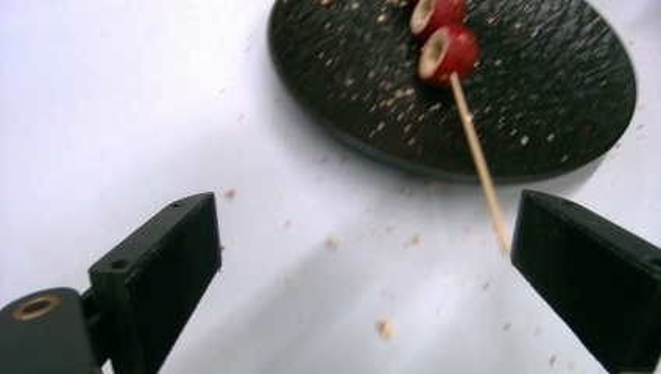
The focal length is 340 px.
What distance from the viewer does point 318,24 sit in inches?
8.10

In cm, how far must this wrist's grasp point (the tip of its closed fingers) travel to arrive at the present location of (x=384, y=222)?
4.9

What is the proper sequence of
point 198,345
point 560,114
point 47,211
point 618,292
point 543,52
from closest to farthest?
1. point 618,292
2. point 198,345
3. point 47,211
4. point 560,114
5. point 543,52

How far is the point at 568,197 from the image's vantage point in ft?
0.559

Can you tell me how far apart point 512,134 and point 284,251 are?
12.7 cm

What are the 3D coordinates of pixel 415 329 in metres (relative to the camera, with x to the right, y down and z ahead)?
(0.034, 0.057, 0.136)

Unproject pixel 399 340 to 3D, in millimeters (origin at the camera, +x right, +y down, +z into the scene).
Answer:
(27, 61, 134)

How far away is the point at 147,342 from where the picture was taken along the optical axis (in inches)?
2.55

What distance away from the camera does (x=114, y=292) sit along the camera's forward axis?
0.060 m

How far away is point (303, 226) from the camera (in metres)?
0.156

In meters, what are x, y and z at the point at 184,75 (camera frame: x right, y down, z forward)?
(-0.087, -0.067, 0.200)

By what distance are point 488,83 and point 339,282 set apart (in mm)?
145

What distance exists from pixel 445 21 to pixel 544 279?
166 mm

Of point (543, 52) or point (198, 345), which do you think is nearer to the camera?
point (198, 345)

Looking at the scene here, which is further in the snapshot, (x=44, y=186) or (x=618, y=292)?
(x=44, y=186)

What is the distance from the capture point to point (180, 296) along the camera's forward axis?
3.02 inches

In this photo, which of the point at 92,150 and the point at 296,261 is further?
the point at 92,150

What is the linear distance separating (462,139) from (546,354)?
0.325 feet

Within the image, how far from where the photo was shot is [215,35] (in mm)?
220

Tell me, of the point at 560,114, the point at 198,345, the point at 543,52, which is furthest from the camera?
the point at 543,52

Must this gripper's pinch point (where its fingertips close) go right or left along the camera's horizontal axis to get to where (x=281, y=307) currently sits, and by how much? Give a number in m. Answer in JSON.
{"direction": "left", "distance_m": 0.030}

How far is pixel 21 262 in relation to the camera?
0.142m

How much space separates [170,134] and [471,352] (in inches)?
6.87

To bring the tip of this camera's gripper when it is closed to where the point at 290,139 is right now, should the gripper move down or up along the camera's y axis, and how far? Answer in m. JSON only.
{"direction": "up", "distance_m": 0.033}

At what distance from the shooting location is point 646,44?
0.237 metres

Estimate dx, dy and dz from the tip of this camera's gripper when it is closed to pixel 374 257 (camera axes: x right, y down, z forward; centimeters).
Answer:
(1.0, 2.4, 3.6)

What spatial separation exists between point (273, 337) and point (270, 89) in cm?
13.4
